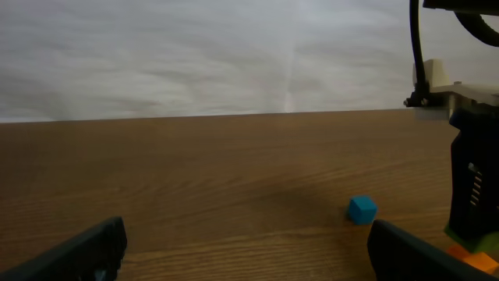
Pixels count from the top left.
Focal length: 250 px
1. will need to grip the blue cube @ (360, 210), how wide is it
3.7 cm, roughly.
